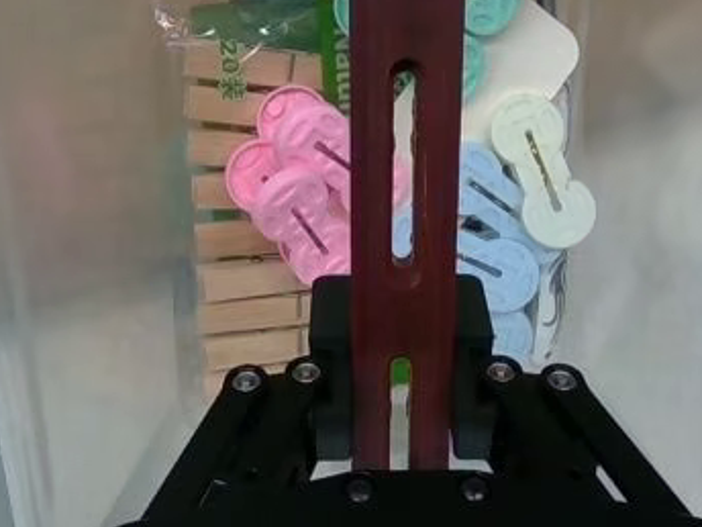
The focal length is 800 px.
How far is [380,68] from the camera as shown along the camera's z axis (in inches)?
5.43

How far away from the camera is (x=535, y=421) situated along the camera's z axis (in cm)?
14.5

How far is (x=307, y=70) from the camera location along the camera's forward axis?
0.827 feet

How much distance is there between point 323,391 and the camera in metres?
0.155

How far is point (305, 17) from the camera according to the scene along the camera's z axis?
0.251m

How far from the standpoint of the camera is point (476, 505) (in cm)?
12.1

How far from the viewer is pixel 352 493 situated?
12.4cm

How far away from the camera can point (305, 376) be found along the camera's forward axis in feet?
0.507
